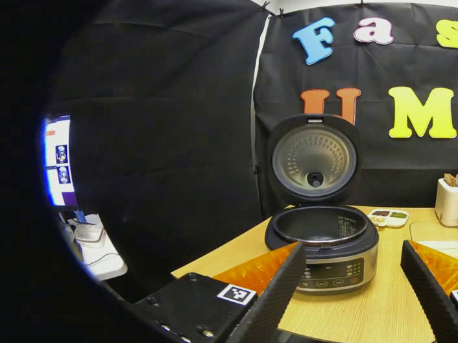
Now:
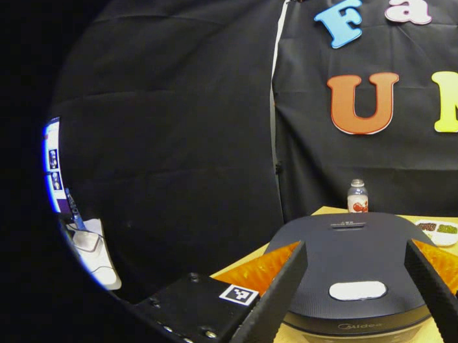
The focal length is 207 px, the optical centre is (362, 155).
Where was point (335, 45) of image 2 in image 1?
[308, 62]
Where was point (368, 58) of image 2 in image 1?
[336, 74]
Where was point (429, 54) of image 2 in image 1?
[387, 71]
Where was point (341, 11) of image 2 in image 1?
[316, 31]
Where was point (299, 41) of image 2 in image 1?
[278, 55]
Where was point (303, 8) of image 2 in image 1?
[283, 24]
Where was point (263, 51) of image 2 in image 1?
[246, 64]
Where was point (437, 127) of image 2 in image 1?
[391, 134]
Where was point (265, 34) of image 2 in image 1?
[248, 48]
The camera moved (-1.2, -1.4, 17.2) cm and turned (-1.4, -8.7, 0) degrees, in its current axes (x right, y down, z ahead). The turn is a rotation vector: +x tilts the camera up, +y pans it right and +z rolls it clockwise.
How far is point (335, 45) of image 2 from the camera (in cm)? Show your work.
Same point in image 1: (308, 62)
Lens distortion: too large to triangulate
Depth by eye ≈ 83.8 cm
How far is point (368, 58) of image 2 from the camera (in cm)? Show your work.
Same point in image 1: (336, 74)
Lens distortion: too large to triangulate
Depth by eye ≈ 80.8 cm
